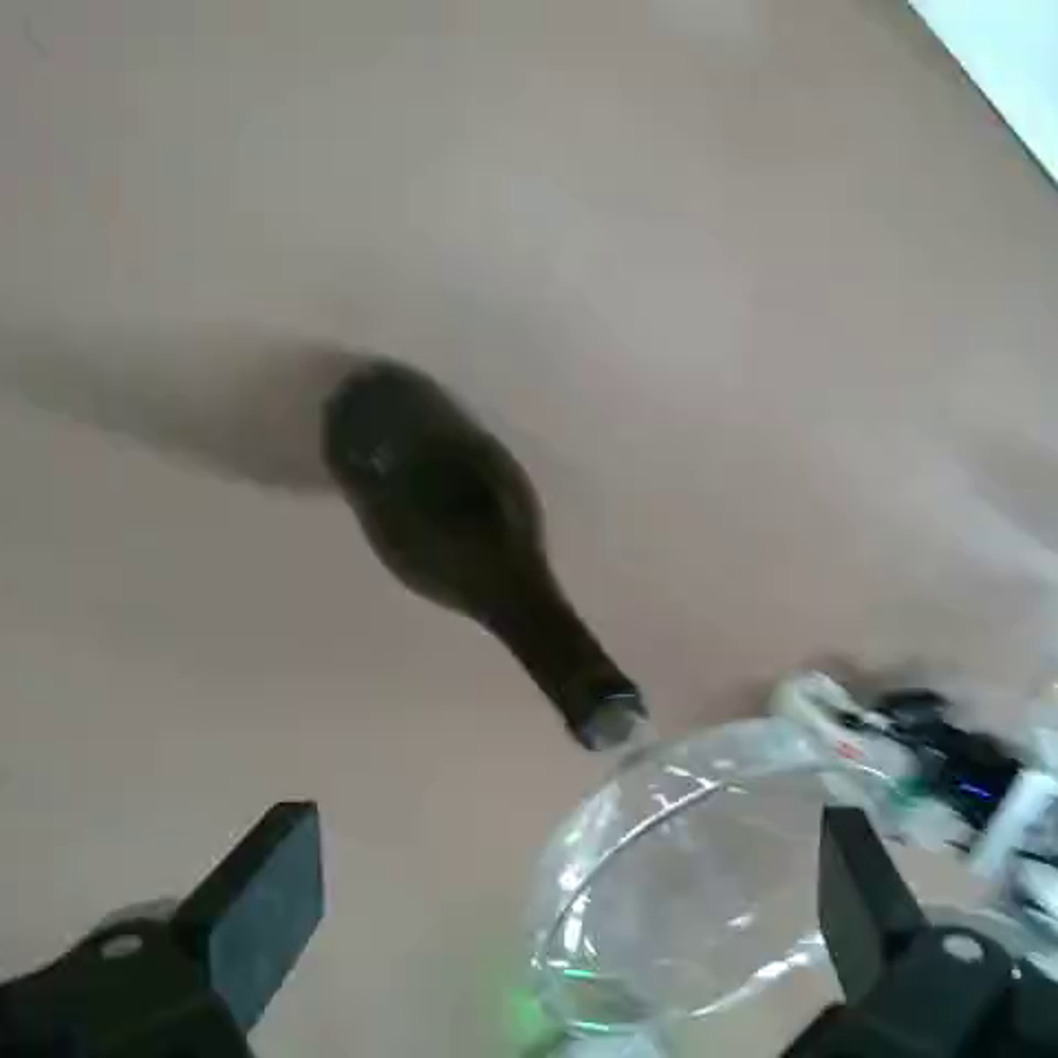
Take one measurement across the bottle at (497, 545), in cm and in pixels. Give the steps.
Physical size: about 6.4 cm
Edges: (440, 603), (539, 505)
Apparent size = sqrt((539 - 440)^2 + (603 - 505)^2) = 139 px
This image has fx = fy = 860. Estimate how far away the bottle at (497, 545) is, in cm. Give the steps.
Depth = focal length * physical size / apparent size = 860 * 6.4 / 139 = 39.6 cm
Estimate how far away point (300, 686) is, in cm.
57.6
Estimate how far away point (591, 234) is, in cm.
53.1
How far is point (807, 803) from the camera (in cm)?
25.2
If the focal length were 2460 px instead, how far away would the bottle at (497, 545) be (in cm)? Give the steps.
Depth = focal length * physical size / apparent size = 2460 * 6.4 / 139 = 113.3 cm
